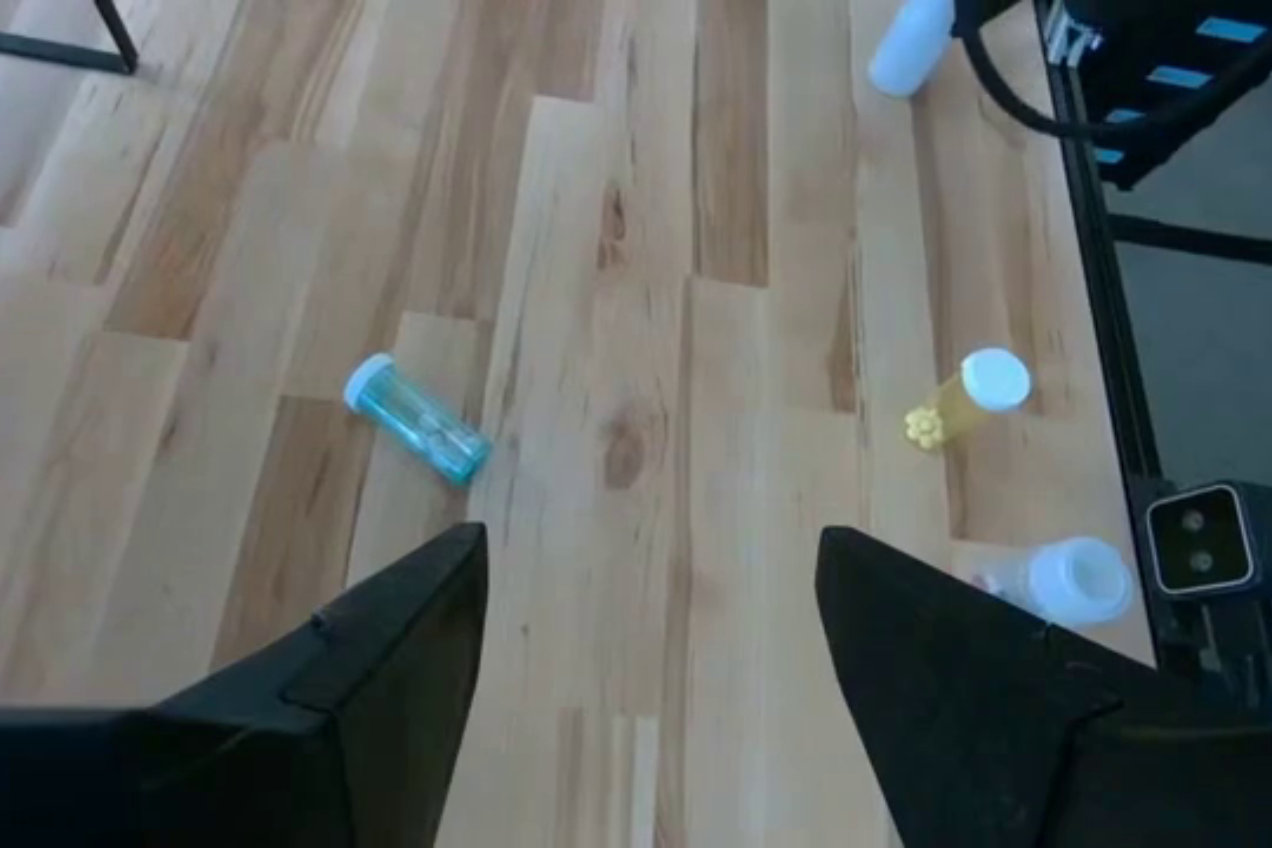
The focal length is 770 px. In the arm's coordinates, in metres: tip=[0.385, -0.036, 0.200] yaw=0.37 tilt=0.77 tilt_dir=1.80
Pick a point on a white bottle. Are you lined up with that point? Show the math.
White bottle: pixel (915, 43)
Going straight down, the gripper lands at: (556, 692)
Offset right in the image ≈ 0.190 m
Offset up in the image ≈ 0.339 m
Image right, in the arm's axes = (cos(yaw), sin(yaw)) = (cos(0.37), sin(0.37)) = (0.932, 0.362)
Image up, in the arm's axes = (-sin(yaw), cos(yaw)) = (-0.362, 0.932)
Move = offset right × image right + offset up × image up = 0.190 × (0.932, 0.362) + 0.339 × (-0.362, 0.932) = (0.054, 0.385) m
Goal = tip + move = (0.385, -0.036) + (0.054, 0.385) = (0.439, 0.349) m
Distance to move = √(0.054² + 0.385²) = 0.389 m
Lined up (within 0.02 m)? 0.389 ≥ 0.02, so no
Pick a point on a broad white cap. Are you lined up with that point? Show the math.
Broad white cap: pixel (995, 373)
Going straight down, the gripper lands at: (556, 692)
Offset right in the image ≈ 0.176 m
Offset up in the image ≈ 0.121 m
Image right, in the arm's axes = (cos(yaw), sin(yaw)) = (cos(0.37), sin(0.37)) = (0.932, 0.362)
Image up, in the arm's axes = (-sin(yaw), cos(yaw)) = (-0.362, 0.932)
Move = offset right × image right + offset up × image up = 0.176 × (0.932, 0.362) + 0.121 × (-0.362, 0.932) = (0.120, 0.176) m
Goal = tip + move = (0.385, -0.036) + (0.120, 0.176) = (0.505, 0.140) m
Distance to move = √(0.120² + 0.176²) = 0.213 m
Lined up (within 0.02 m)? 0.213 ≥ 0.02, so no
